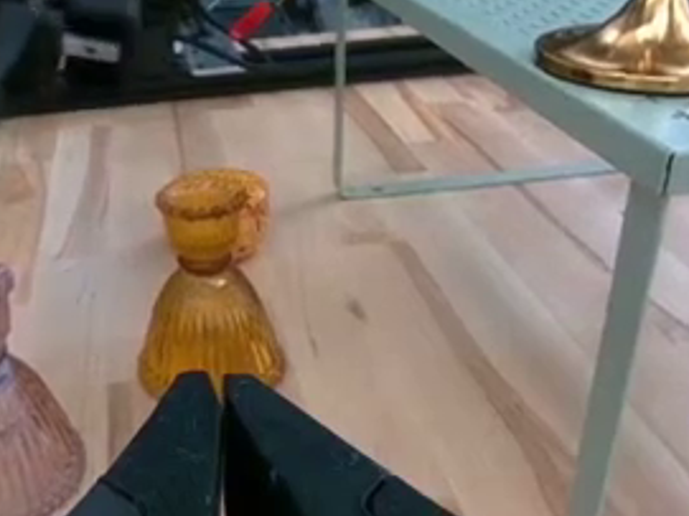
Of point (588,446) and point (16,52), the one with the larger depth is point (16,52).
Of point (105,268) and point (519,24), the one with the larger depth is point (105,268).
Of point (69,400) and point (26,135), the one with the larger depth is point (26,135).
Point (67,326) appears at a camera distance of 0.418 m.
